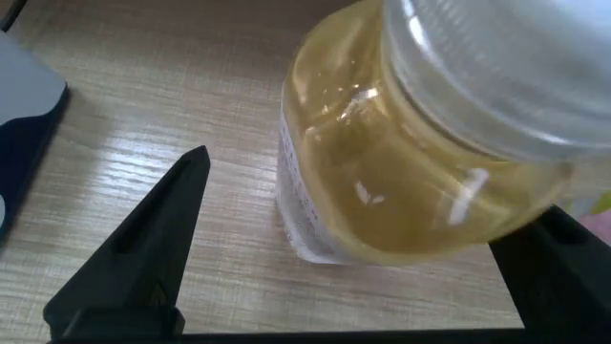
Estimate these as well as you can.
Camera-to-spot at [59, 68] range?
0.227 m
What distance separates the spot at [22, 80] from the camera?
0.181 m
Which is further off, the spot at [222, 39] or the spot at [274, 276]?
the spot at [222, 39]
